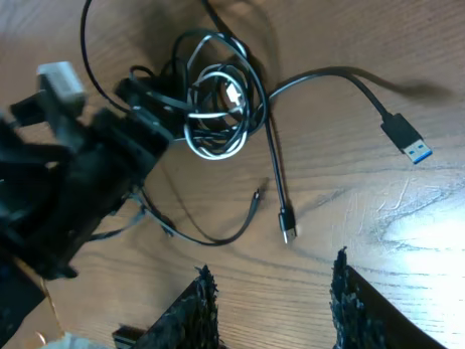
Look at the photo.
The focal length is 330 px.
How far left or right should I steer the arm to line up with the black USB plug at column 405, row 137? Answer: Right: 106 mm
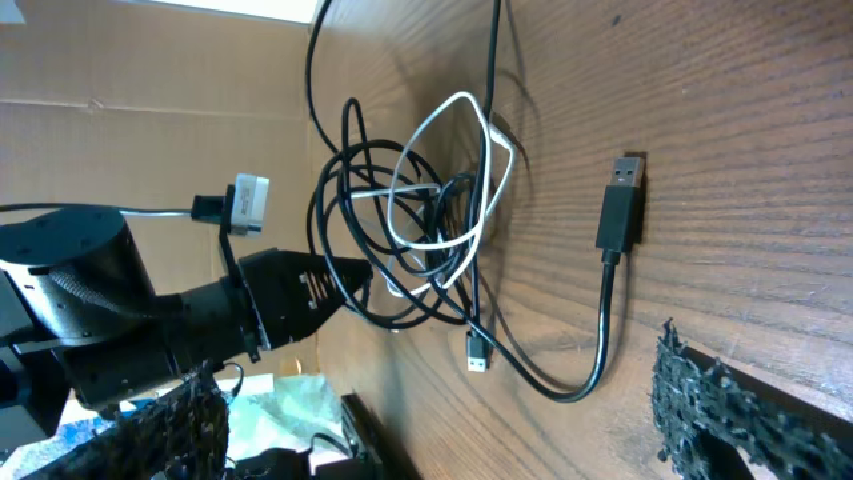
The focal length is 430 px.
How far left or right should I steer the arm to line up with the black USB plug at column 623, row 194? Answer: Right: 80 mm
